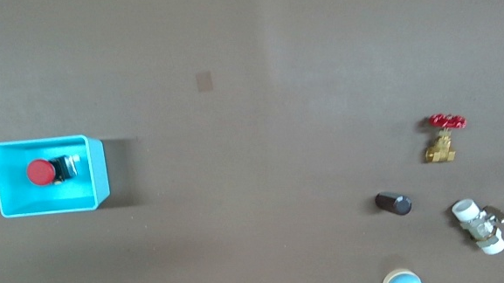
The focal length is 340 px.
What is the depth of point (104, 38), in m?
0.520
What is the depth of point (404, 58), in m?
0.525
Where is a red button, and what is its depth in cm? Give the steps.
Location: (40, 171)
Opposite edges: (27, 172), (55, 172)
Span in the image = 55 - 27 = 28 px
Actual span ≈ 3.9 cm
Distance from the camera = focal length × actual span / span in the image = 340 × 3.9 / 28 = 47.4 cm
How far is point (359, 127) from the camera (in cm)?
54.3
